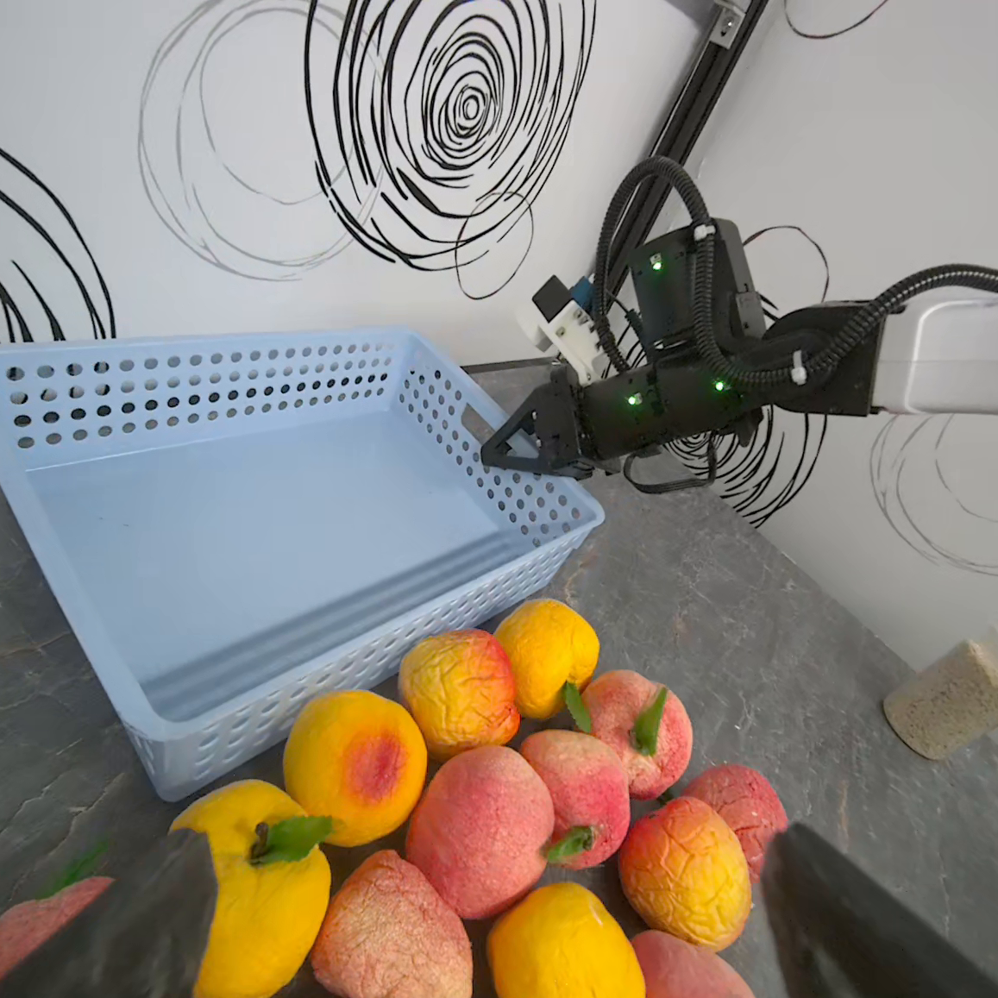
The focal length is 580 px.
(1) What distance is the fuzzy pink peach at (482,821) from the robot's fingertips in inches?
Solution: 7.7 in
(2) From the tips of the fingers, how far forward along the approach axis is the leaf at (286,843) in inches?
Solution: 3.5 in
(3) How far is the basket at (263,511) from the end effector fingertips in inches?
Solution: 14.7 in
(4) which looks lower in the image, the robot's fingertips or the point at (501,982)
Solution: the point at (501,982)
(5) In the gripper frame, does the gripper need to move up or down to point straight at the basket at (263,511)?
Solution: down
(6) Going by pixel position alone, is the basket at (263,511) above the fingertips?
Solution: yes
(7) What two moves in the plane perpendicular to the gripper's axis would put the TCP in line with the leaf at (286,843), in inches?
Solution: 3.1 in to the left; 4.8 in down
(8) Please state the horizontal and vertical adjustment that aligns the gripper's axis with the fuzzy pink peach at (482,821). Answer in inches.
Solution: 0.1 in to the left; 6.0 in down
